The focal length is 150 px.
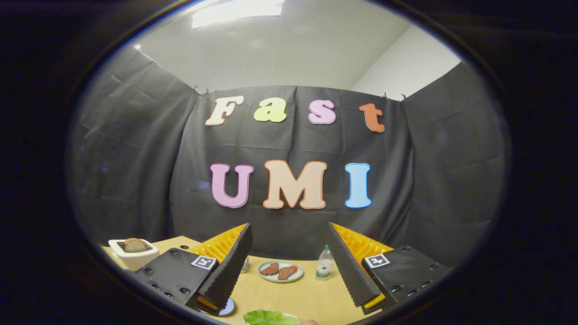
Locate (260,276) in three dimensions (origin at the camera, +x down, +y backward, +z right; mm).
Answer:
(541, -464, -143)

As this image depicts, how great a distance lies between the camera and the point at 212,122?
2.942 ft

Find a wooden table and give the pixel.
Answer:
[293,298]

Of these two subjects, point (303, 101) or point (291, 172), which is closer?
point (291, 172)

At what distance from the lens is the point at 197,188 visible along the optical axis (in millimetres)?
807

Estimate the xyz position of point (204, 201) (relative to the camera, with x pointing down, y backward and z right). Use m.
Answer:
(0.237, -0.782, -0.553)

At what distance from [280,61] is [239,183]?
6.576 ft

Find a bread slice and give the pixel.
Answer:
[135,245]

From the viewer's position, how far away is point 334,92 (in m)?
0.94

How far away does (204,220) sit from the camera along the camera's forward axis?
75.5 cm

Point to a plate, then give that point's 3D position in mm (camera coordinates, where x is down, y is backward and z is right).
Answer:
(280, 271), at (528, -500, -56)

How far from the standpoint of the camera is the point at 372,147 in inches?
32.45

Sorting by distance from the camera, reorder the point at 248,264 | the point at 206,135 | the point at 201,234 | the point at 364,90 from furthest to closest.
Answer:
the point at 364,90, the point at 206,135, the point at 201,234, the point at 248,264

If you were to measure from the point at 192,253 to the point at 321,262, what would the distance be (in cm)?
54.1

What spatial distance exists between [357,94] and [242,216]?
126.6 centimetres

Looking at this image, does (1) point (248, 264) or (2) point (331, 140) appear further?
(2) point (331, 140)

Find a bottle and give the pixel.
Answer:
[324, 262]

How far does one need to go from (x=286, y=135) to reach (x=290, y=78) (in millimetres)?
1759

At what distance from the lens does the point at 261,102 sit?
35.71 inches

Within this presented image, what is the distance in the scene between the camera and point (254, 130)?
865 millimetres

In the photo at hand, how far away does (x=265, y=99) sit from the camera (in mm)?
915
